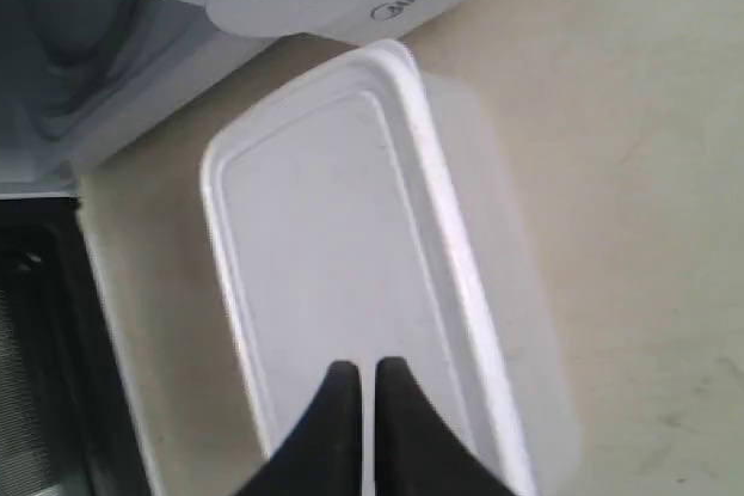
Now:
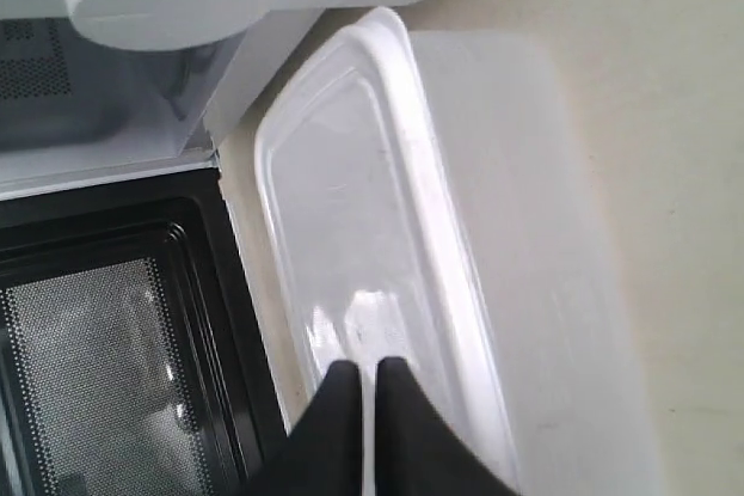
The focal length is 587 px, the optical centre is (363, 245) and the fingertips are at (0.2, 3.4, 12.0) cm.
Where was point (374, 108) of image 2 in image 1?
[377, 112]
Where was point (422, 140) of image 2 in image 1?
[428, 136]
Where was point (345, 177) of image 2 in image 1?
[332, 173]
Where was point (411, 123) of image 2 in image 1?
[420, 123]
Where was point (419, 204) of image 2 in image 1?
[429, 188]
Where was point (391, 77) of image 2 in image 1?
[402, 88]
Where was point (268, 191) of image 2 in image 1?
[214, 196]
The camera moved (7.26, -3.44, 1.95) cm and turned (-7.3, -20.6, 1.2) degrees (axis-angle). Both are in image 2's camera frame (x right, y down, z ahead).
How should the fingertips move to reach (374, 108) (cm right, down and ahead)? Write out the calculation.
Same point in image 1: (377, 112)
Lens distortion: small
Corrected for the turn = (377, 112) rotated by (7.3, 20.6, -1.2) degrees = (601, 13)
Shift in x = 601 - 374 = 227 px
Pixels from centre = 601 - 363 = 238 px
Depth = (focal length * move right - pixels from centre * move ahead) / shift = (587 * 7.26 - 238 * 1.95) / 227 = (4261.62 - 464.1) / 227 = 3797.52 / 227 = 16.7 cm
Right of the camera = (x - centre x) * depth / focal length = (374 - 363) * 16.7 / 587 = 0.3 cm
Down from the camera = (y - centre y) * depth / focal length = (108 - 245) * 16.7 / 587 = -3.9 cm
Offset = (right, down, depth) - fingertips = (0.3, -3.9, 16.7) - (0.2, 3.4, 12.0) = (0.1, -7.3, 4.7) cm
Between the fingers? no
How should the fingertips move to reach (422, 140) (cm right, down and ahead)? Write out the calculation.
Same point in image 1: (428, 136)
Lens distortion: small
Corrected for the turn = (428, 136) rotated by (7.3, 20.6, -1.2) degrees = (664, 34)
Shift in x = 664 - 422 = 242 px
Pixels from centre = 664 - 363 = 301 px
Depth = (focal length * move right - pixels from centre * move ahead) / shift = (587 * 7.26 - 301 * 1.95) / 242 = (4261.62 - 586.95) / 242 = 3674.67 / 242 = 15.2 cm
Right of the camera = (x - centre x) * depth / focal length = (422 - 363) * 15.2 / 587 = 1.5 cm
Down from the camera = (y - centre y) * depth / focal length = (140 - 245) * 15.2 / 587 = -2.7 cm
Offset = (right, down, depth) - fingertips = (1.5, -2.7, 15.2) - (0.2, 3.4, 12.0) = (1.3, -6.1, 3.2) cm
Between the fingers? no
